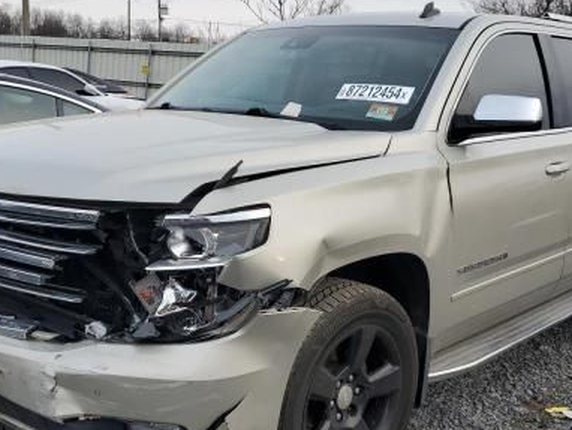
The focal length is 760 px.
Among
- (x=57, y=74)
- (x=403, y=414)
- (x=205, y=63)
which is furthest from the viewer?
(x=57, y=74)

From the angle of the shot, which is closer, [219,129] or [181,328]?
[181,328]

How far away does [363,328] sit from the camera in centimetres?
263

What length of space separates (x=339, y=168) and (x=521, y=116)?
2.81ft

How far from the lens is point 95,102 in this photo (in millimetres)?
6442

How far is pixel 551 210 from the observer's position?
368cm

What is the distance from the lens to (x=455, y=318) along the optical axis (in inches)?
126

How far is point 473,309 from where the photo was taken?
3.29 metres

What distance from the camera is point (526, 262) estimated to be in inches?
141

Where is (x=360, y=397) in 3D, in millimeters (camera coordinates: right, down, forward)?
(269, 663, 2735)

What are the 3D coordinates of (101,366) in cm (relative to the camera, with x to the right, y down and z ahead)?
(-53, 43, 215)

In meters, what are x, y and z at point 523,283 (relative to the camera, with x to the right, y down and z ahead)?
(1.13, 0.33, 3.62)

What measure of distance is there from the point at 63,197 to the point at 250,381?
0.76 meters

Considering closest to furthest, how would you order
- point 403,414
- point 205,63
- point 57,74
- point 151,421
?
point 151,421 → point 403,414 → point 205,63 → point 57,74

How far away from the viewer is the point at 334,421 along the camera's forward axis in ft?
8.66

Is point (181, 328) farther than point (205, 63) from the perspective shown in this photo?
No

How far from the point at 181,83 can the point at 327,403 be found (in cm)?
211

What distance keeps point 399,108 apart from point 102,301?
147 centimetres

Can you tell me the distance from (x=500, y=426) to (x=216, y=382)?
1.95 meters

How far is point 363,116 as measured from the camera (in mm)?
3132

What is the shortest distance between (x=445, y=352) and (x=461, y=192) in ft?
2.37

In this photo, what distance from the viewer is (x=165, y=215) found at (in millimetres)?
2203

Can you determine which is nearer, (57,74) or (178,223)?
(178,223)
